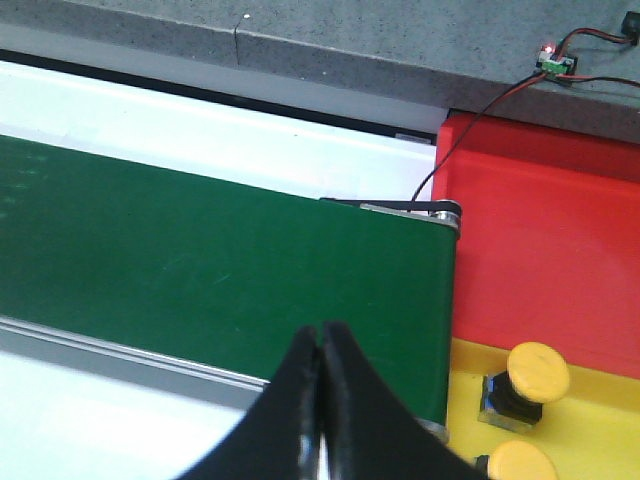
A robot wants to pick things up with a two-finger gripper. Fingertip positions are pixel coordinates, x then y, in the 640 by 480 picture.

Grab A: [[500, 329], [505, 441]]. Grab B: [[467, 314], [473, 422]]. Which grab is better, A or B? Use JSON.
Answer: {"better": "A", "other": "slips"}

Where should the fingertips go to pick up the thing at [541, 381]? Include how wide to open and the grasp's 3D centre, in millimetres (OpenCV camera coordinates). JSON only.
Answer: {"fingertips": [[487, 351], [558, 424]], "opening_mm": 60, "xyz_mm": [137, 105, 332]}

